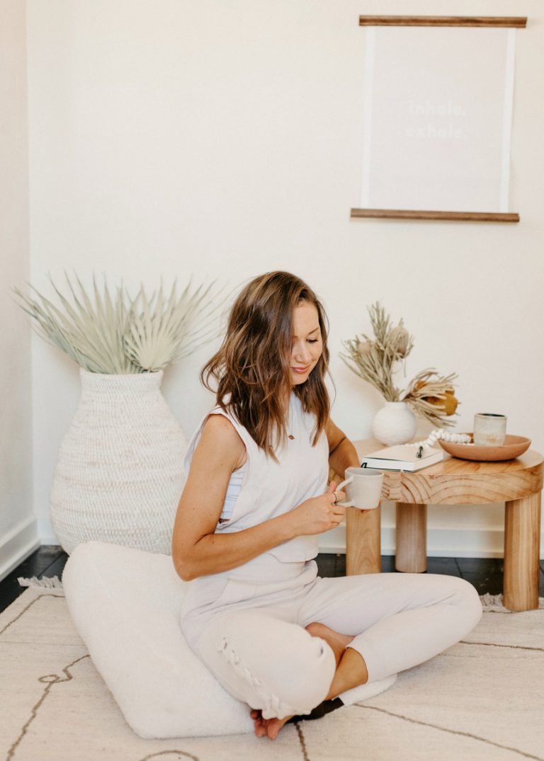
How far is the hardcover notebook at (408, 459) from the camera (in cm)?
225.0
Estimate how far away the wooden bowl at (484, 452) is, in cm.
232.4
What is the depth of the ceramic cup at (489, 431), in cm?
235.0
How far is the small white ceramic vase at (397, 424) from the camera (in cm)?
253.9
